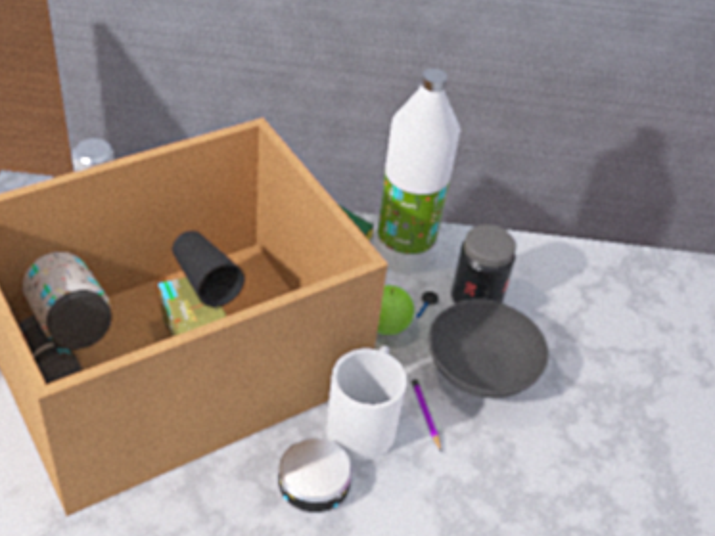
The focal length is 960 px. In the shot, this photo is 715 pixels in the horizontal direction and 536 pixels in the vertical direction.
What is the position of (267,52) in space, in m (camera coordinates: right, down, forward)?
(-0.155, -0.371, 1.650)

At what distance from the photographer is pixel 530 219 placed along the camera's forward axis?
187.3 centimetres

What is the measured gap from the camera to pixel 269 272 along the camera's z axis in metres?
1.357

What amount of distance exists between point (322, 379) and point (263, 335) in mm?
154

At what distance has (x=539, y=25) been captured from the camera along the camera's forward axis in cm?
157.5

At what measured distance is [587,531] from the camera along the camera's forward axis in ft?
3.668

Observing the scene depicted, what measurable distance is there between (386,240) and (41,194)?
1.556 feet

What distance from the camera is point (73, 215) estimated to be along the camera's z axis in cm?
117.1

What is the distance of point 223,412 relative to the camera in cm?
110.0

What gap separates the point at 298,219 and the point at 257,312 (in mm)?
245

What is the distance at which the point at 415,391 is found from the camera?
48.40 inches

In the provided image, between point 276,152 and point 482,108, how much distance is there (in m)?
0.593

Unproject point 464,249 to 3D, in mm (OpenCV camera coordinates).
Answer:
(143, -24, 1284)

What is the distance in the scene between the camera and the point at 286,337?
1.070 meters

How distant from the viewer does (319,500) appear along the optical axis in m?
1.078

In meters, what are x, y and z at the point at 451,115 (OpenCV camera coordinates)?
(0.120, -0.194, 1.226)
